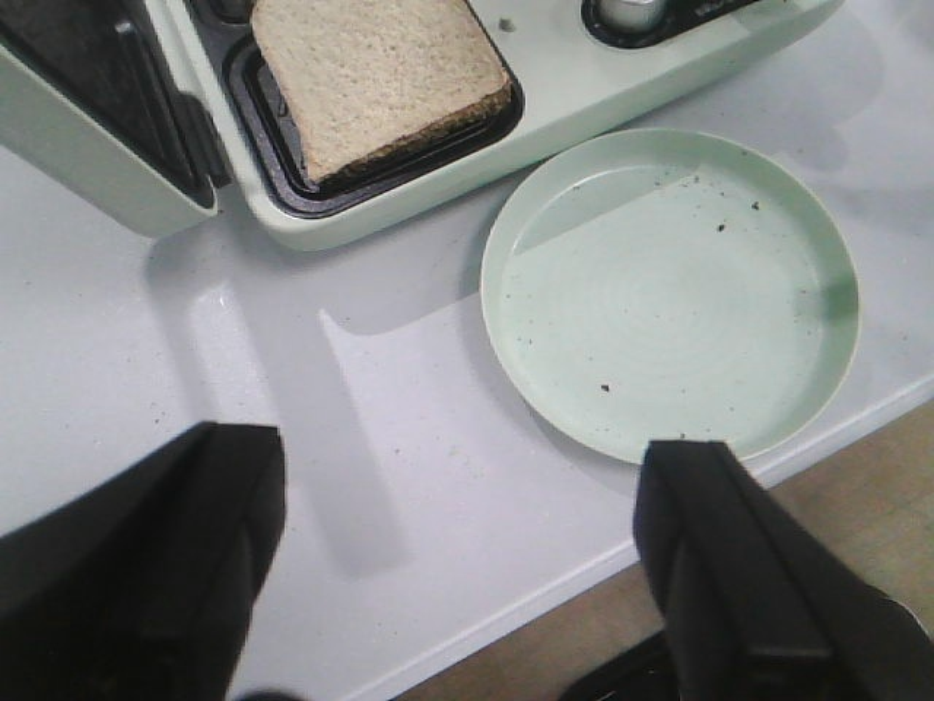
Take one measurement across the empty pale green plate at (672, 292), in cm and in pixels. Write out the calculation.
Physical span ≈ 18.3 cm
Opposite edges: (482, 302), (857, 287)
Apparent span = √((857 - 482)² + (302 - 287)²) = 375 px
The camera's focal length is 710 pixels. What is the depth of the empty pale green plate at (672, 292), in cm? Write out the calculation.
Distance = focal length · physical span / apparent span = 710 · 18.3 / 375 = 34.6 cm
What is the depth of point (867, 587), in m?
0.08
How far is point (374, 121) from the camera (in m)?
0.34
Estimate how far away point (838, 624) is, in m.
0.07
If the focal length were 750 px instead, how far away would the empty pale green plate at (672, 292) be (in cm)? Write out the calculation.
Distance = focal length · physical span / apparent span = 750 · 18.3 / 375 = 36.6 cm
